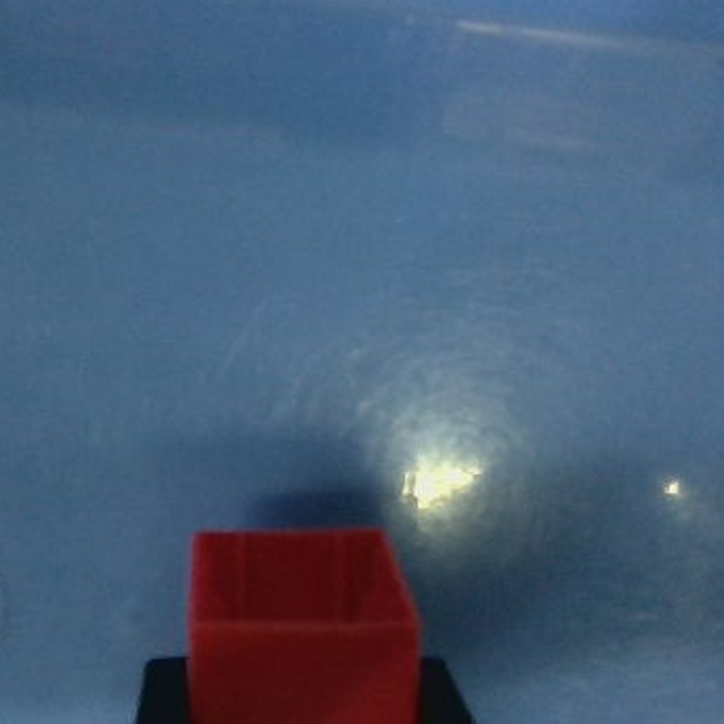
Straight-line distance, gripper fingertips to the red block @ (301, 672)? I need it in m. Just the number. 0.030
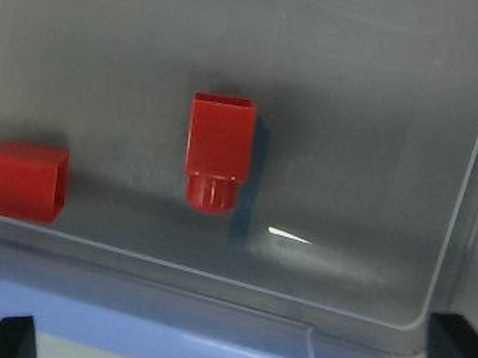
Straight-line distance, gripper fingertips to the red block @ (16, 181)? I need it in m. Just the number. 0.193
